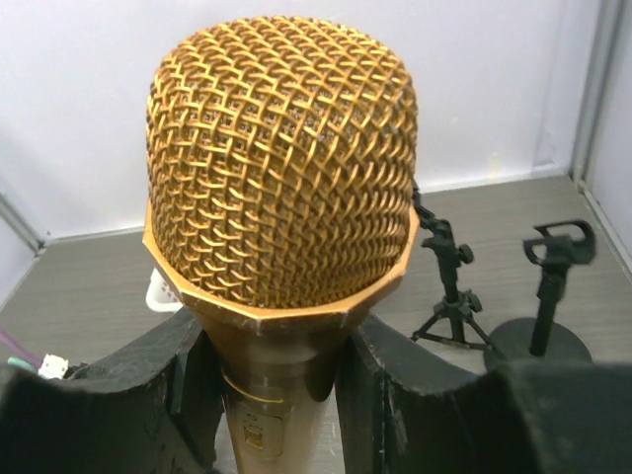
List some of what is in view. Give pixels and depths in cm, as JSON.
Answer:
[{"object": "brown-gold microphone", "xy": [280, 168], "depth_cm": 6.2}]

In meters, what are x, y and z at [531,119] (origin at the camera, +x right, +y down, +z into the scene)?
(0.356, -0.194, 0.732)

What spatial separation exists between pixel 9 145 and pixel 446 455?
1050mm

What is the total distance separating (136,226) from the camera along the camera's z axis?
964mm

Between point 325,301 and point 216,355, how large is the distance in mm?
54

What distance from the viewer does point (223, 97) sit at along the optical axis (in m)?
0.062

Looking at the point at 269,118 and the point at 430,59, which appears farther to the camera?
the point at 430,59

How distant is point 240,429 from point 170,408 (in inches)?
2.09

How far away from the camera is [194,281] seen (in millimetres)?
73

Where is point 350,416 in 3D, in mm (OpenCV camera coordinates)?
(8, 42, 100)

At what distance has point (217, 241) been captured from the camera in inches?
2.70

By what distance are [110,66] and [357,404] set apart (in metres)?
0.797

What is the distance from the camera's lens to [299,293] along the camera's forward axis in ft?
0.239

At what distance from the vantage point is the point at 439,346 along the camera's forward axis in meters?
0.565

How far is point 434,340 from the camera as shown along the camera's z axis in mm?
563

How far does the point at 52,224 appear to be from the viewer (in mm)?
994

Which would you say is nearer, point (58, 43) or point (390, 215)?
point (390, 215)

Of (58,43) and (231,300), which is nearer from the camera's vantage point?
(231,300)
